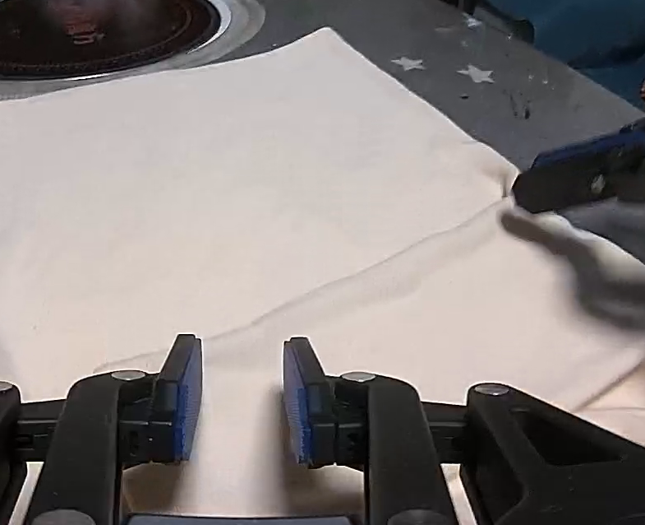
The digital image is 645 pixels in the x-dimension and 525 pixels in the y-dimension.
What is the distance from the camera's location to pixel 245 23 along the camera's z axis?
0.453 metres

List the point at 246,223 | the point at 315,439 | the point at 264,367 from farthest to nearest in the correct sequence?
the point at 246,223
the point at 264,367
the point at 315,439

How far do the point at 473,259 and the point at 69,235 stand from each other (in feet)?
0.547

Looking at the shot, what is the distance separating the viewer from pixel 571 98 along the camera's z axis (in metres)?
0.412

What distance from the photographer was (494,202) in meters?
0.282

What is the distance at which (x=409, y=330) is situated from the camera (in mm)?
220

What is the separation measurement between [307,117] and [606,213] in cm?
17.1

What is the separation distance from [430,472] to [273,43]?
39.8 cm

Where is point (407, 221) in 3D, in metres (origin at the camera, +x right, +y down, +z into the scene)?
(0.038, -0.017, 0.266)

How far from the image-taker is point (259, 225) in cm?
25.2

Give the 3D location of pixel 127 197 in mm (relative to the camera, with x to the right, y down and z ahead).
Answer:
(-84, -28, 255)

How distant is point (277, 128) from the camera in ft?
1.022

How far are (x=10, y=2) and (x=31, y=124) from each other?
28.4 cm

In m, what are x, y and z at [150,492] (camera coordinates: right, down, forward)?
(-0.046, 0.065, 0.157)

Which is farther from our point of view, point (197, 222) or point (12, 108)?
point (12, 108)

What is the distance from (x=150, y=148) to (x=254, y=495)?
18.5 cm

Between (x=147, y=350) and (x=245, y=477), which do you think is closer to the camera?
(x=245, y=477)

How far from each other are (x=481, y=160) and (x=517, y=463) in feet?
0.822

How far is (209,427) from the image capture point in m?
0.176

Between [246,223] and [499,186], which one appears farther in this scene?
[499,186]

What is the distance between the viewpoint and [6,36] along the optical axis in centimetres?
41.2

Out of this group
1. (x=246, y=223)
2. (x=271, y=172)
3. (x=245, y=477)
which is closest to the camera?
(x=245, y=477)

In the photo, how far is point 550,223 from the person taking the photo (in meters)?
0.272
